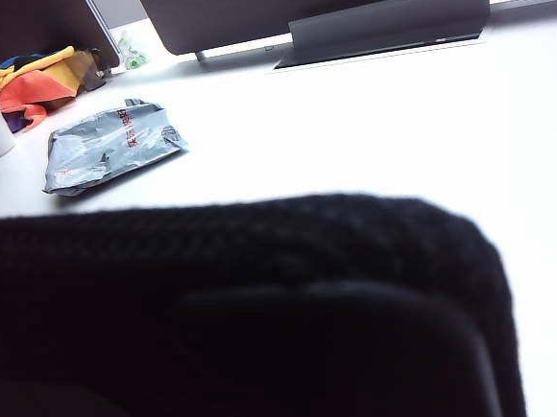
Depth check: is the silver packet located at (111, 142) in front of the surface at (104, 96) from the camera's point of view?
yes
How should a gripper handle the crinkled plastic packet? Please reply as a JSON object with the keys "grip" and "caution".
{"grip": "gentle pinch across the middle", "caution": "avoid crushing the contents or tearing the plastic"}
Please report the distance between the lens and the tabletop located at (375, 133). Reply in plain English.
The tabletop located at (375, 133) is at a depth of 20.8 inches.
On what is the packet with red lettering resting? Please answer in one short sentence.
The packet is resting on a white tabletop.
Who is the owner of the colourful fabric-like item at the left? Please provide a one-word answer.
Unknown
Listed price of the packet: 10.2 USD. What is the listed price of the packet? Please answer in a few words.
10.2 USD
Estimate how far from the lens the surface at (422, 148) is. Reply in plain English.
The distance from the camera to the surface at (422, 148) is 18.5 inches.
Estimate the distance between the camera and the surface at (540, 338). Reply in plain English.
The distance from the camera to the surface at (540, 338) is 10.5 inches.
